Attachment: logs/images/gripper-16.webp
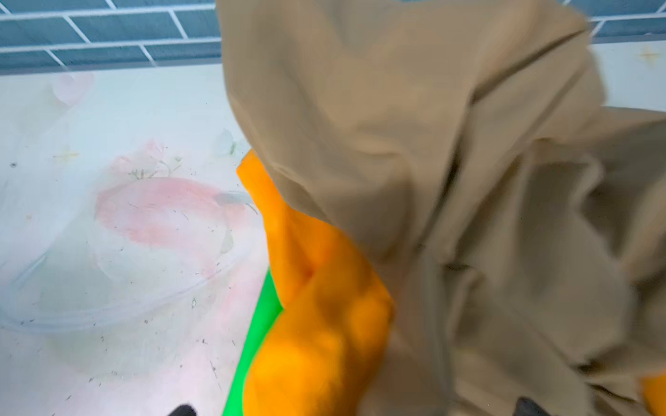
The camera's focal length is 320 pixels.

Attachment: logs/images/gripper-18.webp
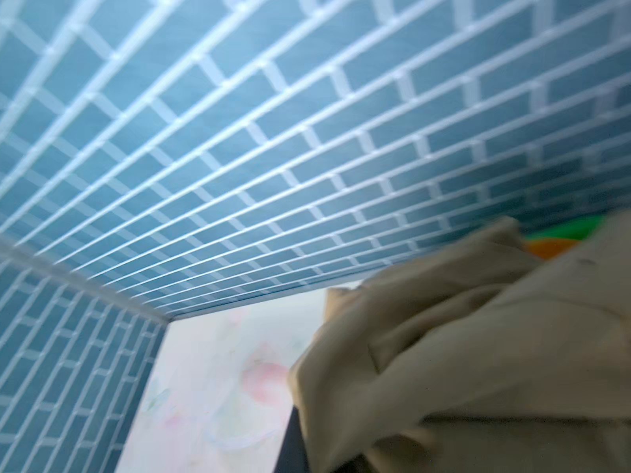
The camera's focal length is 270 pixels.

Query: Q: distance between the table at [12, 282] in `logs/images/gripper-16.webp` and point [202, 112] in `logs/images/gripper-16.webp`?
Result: ~261 mm
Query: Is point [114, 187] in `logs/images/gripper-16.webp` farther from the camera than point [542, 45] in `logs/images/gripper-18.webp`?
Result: yes
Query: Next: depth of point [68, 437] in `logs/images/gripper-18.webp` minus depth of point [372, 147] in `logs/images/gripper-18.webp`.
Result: ~263 mm
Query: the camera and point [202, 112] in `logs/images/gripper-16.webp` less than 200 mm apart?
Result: no
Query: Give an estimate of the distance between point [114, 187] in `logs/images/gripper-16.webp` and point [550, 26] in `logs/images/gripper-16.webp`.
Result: ~425 mm
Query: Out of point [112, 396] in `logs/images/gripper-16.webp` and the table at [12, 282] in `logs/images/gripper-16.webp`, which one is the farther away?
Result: the table at [12, 282] in `logs/images/gripper-16.webp`
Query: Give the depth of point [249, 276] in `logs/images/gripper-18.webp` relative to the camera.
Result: ~662 mm
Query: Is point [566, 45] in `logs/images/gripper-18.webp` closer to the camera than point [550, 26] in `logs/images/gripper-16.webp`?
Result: no
